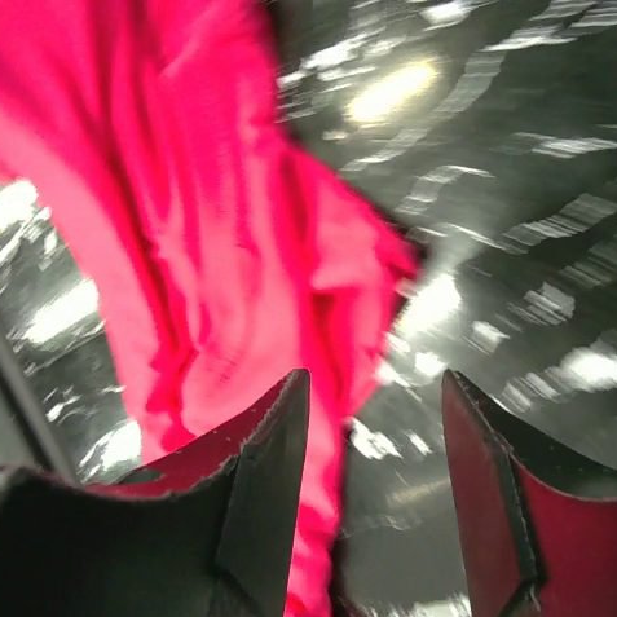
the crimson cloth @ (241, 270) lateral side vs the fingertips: Left
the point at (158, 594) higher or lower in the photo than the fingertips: Lower
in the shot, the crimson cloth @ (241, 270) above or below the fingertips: Above
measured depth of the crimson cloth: 26 cm
